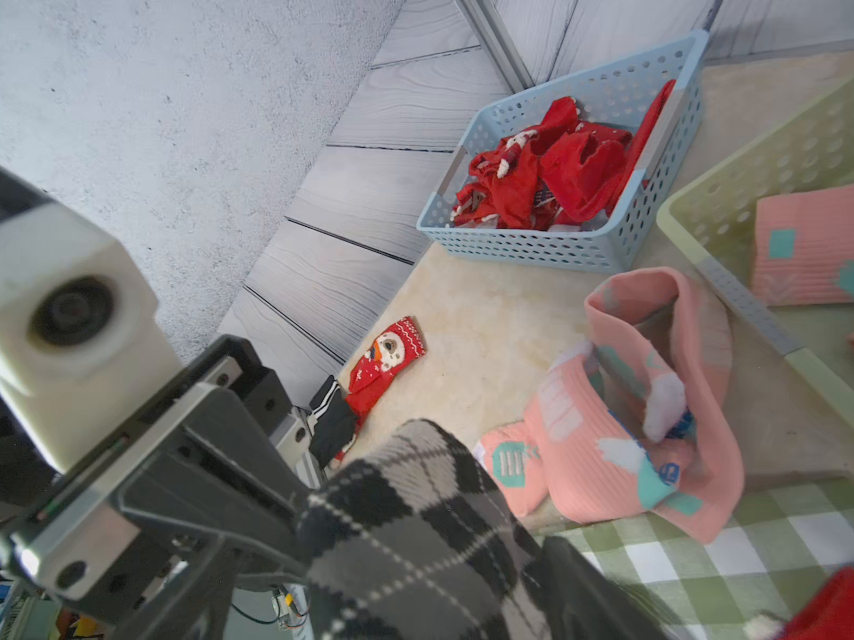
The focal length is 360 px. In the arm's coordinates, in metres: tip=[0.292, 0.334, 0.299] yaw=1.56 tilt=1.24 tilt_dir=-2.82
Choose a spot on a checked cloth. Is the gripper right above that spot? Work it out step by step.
Checked cloth: pixel (807, 529)
Spot straight below the gripper: (655, 600)
Gap right in the picture: about 0.095 m
Gap up in the picture: about 0.031 m
Picture right, in the arm's axes = (cos(yaw), sin(yaw)) = (cos(1.56), sin(1.56)) = (0.011, 1.000)
Picture up, in the arm's axes = (-sin(yaw), cos(yaw)) = (-1.000, 0.011)
Move = gap right * picture right + gap up * picture up = 0.095 * (0.011, 1.000) + 0.031 * (-1.000, 0.011) = (-0.030, 0.095) m
New position = tip + move = (0.292, 0.334) + (-0.030, 0.095) = (0.262, 0.429) m
Length of the move = sqrt((-0.030)^2 + 0.095^2) = 0.100 m
Lined up (within 0.02 m)? 0.100 >= 0.02, so no
